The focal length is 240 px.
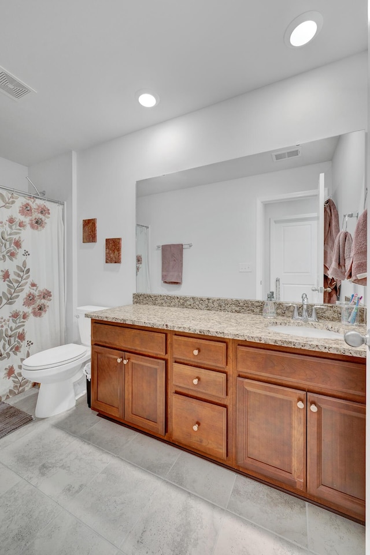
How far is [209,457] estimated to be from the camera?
146cm

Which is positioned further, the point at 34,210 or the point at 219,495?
the point at 34,210

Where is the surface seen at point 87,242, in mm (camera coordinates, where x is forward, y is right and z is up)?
(2600, -1037, 372)

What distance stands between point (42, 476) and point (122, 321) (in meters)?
0.95

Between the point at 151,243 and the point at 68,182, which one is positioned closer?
the point at 151,243

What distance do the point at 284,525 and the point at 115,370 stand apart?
48.4 inches

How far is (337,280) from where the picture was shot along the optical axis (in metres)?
1.54

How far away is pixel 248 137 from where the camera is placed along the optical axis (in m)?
1.78

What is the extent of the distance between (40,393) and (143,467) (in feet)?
3.41

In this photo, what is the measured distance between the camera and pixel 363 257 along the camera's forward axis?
50.7 inches

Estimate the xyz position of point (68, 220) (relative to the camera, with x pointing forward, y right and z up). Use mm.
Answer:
(2719, -1297, 634)

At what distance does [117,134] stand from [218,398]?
2.40m

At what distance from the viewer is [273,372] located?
1.21m

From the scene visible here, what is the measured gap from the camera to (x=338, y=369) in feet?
3.56

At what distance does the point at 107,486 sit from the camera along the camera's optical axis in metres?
1.32

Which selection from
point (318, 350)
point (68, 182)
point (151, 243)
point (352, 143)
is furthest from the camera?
point (68, 182)

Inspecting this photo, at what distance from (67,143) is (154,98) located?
1182 millimetres

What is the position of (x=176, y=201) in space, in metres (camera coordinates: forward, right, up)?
(2.07, -0.08, 0.65)

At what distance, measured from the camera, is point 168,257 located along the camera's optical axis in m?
2.10

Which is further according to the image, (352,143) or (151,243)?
(151,243)

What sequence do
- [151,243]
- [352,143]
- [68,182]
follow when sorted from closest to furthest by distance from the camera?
1. [352,143]
2. [151,243]
3. [68,182]

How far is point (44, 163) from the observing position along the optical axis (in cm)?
289

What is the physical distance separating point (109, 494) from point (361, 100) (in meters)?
2.61
